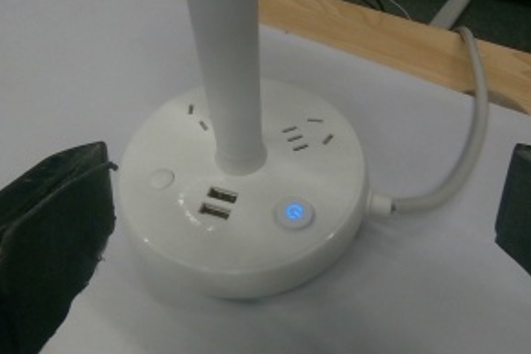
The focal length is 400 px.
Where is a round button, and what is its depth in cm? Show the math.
Position in the image: (293, 211)
Endpoints: (275, 213), (313, 213)
Apparent size = 313 - 275 = 38 px
True size: about 1.6 cm
Distance = focal length * true size / apparent size = 400 * 1.6 / 38 = 16.8 cm
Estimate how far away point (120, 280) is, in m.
0.178
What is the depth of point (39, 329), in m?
0.063
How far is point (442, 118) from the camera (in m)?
0.240
